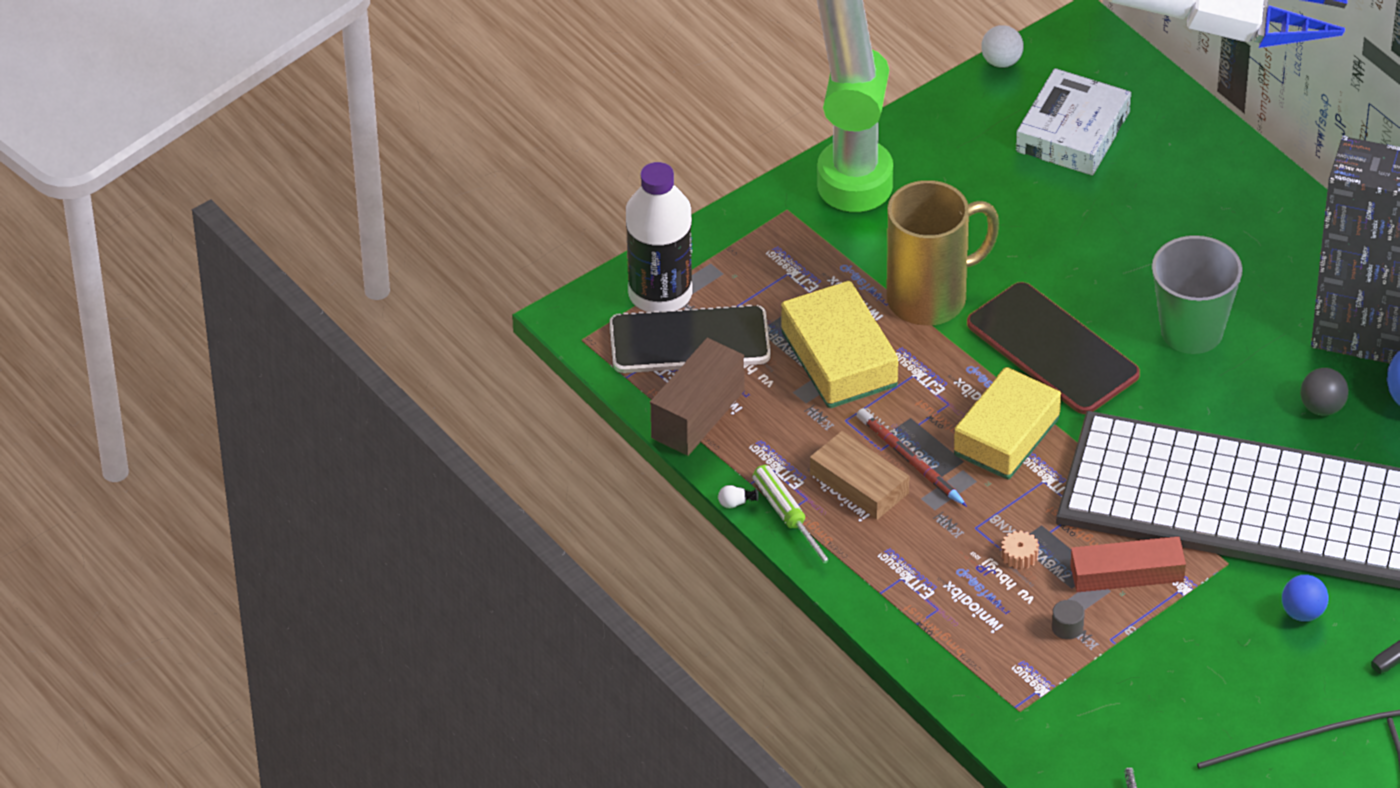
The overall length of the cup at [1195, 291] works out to 0.1 m.
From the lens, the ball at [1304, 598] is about 4.6 m away.
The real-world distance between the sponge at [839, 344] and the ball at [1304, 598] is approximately 0.5 m.
